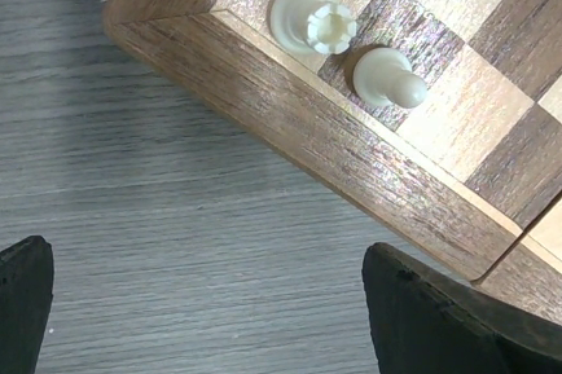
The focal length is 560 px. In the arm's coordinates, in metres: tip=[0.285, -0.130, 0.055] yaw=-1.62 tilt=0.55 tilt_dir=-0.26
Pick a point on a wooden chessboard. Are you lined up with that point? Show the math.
Wooden chessboard: pixel (544, 55)
Spot straight below the gripper: (191, 194)
Gap right in the picture ≈ 0.097 m
Gap up in the picture ≈ 0.048 m
Picture right, in the arm's axes = (cos(yaw), sin(yaw)) = (cos(-1.62), sin(-1.62)) = (-0.049, -0.999)
Picture up, in the arm's axes = (-sin(yaw), cos(yaw)) = (0.999, -0.049)
Move = gap right × picture right + gap up × picture up = 0.097 × (-0.049, -0.999) + 0.048 × (0.999, -0.049) = (0.043, -0.099) m
New position = tip + move = (0.285, -0.130) + (0.043, -0.099) = (0.328, -0.229) m
Distance to move = √(0.043² + (-0.099)²) = 0.108 m
Lined up (within 0.02 m)? 0.108 ≥ 0.02, so no
